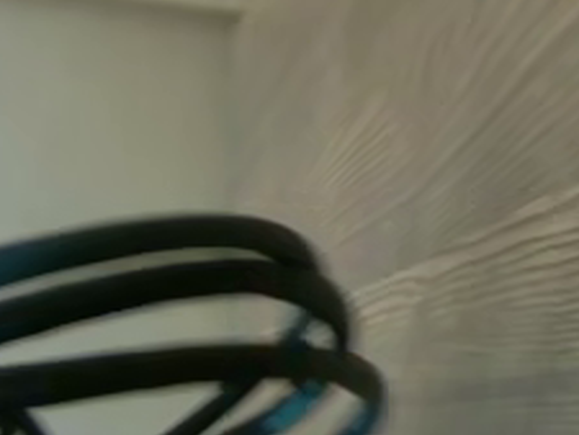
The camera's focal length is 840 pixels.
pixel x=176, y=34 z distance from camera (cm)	101.8
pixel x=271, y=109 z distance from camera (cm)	83.1
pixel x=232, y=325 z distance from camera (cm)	94.7
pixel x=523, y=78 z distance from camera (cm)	37.6
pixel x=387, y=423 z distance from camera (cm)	52.6
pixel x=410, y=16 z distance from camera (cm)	50.6
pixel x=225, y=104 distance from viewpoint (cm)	101.4
